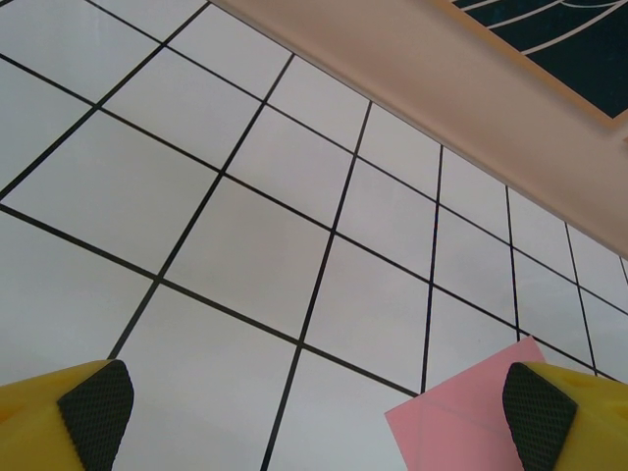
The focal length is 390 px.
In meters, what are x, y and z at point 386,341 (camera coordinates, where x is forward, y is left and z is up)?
(0.288, -0.055, -0.077)

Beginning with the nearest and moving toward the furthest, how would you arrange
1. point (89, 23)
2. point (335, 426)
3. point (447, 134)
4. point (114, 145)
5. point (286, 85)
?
point (335, 426) → point (114, 145) → point (89, 23) → point (286, 85) → point (447, 134)

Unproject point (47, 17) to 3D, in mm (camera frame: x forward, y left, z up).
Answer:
(302, 207, 173)

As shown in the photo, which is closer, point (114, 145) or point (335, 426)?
point (335, 426)

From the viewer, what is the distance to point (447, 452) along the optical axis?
0.27 metres

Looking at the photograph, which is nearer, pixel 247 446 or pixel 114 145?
pixel 247 446

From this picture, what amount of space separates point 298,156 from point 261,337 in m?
0.17

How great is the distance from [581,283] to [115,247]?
48.1 centimetres

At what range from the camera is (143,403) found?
20.3 centimetres

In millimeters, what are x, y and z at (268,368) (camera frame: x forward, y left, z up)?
(241, 27, -81)

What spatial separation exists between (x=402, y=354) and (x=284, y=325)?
0.10 m

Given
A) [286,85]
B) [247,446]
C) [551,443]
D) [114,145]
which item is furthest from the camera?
[286,85]

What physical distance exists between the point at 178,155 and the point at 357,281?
0.17 metres

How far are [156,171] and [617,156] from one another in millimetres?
511

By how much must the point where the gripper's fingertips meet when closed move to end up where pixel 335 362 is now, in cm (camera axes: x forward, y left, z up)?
(16.9, -1.4, -5.0)

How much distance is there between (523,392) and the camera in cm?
8.6

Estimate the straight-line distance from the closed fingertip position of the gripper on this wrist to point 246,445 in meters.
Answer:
0.15

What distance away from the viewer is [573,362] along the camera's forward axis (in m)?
0.37

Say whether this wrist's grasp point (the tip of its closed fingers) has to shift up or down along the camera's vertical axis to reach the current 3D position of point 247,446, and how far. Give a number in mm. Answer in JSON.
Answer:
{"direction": "down", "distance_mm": 82}

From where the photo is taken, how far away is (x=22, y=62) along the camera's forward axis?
0.27 metres

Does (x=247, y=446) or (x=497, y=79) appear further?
(x=497, y=79)

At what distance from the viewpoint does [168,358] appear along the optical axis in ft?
0.72

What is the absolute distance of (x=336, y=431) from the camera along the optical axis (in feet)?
0.79

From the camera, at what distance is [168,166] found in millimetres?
282

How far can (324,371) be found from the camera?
25.6 cm

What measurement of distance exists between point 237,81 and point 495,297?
12.43 inches

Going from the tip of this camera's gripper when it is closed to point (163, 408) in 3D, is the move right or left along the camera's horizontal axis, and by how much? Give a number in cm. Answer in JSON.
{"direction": "left", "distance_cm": 8.1}
